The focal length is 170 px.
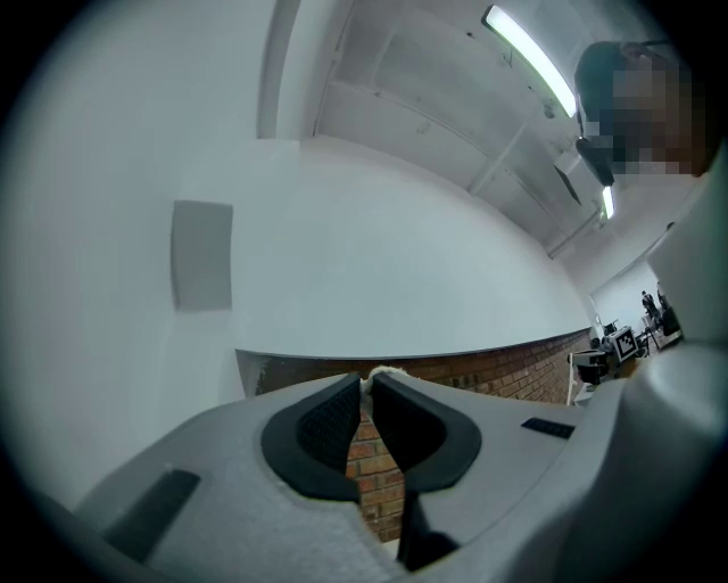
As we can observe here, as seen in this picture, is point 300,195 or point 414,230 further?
point 414,230

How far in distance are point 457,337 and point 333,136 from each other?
1700mm

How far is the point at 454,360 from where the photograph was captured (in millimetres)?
669

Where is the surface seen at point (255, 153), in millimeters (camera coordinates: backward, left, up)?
(-448, 373, 477)

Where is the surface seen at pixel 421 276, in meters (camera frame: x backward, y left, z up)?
(-0.644, -0.232, 0.051)

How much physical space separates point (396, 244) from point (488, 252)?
0.76m

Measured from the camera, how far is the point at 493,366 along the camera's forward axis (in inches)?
27.96

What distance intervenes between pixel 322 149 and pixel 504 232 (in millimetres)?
1767

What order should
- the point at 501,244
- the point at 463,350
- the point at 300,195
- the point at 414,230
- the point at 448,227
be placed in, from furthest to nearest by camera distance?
the point at 501,244
the point at 448,227
the point at 414,230
the point at 300,195
the point at 463,350

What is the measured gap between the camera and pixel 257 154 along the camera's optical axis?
458 mm

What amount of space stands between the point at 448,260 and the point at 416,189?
2.102 ft

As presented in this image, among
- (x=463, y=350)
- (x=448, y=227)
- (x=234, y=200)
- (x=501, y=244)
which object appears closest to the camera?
(x=234, y=200)

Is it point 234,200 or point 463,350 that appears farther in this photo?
point 463,350

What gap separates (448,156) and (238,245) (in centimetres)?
188.8

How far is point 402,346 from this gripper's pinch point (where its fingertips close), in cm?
40.2

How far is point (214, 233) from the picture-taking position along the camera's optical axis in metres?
0.27

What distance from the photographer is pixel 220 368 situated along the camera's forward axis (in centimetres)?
30.2

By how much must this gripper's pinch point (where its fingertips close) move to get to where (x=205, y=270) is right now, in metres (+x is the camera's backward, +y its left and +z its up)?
(-0.174, 0.335, 0.092)

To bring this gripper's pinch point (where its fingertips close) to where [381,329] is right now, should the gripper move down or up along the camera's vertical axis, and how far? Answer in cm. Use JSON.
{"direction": "down", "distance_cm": 6.5}

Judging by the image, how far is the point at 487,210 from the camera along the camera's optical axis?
4.923ft

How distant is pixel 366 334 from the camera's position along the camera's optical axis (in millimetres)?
466

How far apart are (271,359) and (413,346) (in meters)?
0.45

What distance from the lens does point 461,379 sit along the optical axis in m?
0.63

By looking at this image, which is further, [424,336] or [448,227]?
[448,227]

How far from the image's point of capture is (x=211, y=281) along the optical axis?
29.5 cm

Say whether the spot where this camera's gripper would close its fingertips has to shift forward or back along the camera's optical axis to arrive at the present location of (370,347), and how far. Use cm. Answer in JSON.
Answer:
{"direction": "forward", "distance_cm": 34.0}

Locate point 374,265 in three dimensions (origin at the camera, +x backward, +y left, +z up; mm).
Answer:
(-597, -46, 82)
